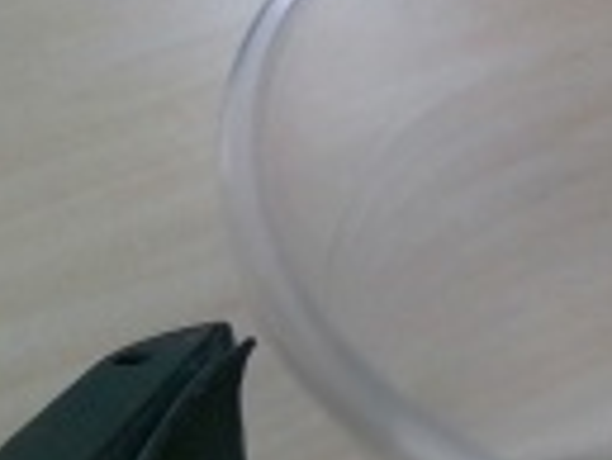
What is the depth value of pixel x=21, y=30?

23.5cm

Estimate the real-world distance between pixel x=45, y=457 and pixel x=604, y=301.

11.5cm

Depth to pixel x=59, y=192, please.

20.3cm

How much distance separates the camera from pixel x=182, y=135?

21.0cm

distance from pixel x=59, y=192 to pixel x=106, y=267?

2.1cm

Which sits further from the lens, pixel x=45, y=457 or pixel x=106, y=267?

pixel x=106, y=267

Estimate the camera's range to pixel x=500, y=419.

15.9cm

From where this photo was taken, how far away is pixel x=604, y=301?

17.0cm

